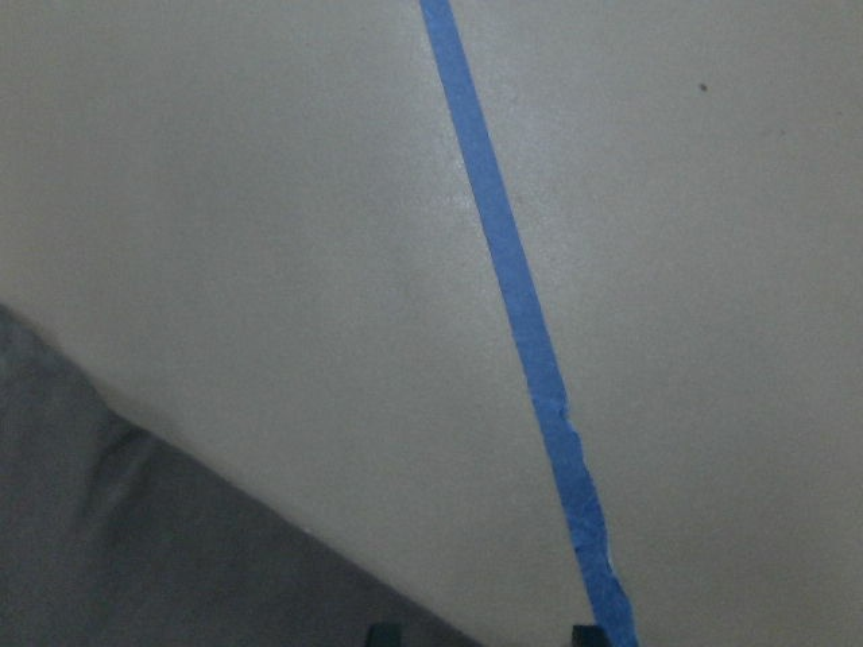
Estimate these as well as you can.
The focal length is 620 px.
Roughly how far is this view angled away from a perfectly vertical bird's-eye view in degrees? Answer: 17
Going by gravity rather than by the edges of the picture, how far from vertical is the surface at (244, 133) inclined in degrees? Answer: 90
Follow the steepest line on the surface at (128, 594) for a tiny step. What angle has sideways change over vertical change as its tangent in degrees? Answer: 90
